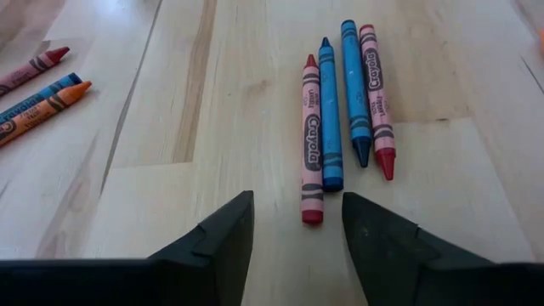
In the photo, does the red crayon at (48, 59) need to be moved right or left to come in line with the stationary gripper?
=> right
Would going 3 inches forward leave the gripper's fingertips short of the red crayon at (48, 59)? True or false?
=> true
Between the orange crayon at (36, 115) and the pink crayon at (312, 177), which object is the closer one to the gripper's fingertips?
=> pink crayon
